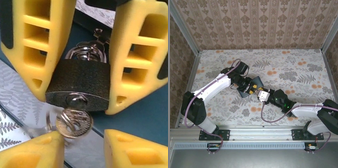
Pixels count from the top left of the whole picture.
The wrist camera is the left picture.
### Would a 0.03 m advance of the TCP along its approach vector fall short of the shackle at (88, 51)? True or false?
True

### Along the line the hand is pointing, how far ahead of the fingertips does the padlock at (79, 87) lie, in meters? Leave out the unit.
0.01

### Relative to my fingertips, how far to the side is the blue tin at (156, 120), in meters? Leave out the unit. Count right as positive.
+0.04

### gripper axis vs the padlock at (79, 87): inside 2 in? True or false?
True

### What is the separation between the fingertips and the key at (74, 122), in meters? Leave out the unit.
0.01

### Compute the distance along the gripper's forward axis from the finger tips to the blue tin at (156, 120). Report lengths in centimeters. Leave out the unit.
2

